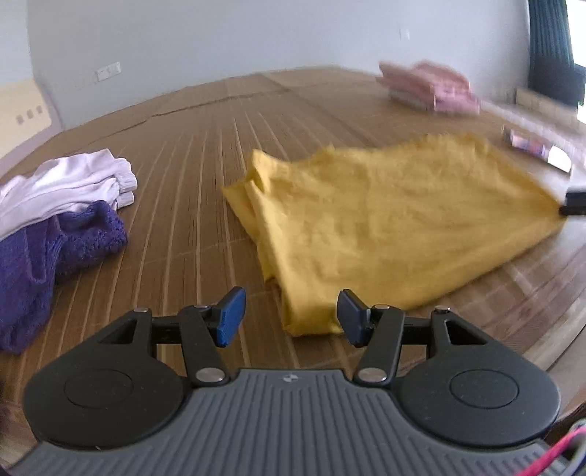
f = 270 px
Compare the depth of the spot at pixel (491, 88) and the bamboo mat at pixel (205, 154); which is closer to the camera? the bamboo mat at pixel (205, 154)
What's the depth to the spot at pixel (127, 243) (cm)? 23.6 cm
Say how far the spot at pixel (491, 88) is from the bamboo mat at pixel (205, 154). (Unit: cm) 311.2 cm
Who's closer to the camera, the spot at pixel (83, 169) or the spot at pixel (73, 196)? the spot at pixel (73, 196)
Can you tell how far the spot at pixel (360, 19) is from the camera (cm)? 141.3 cm
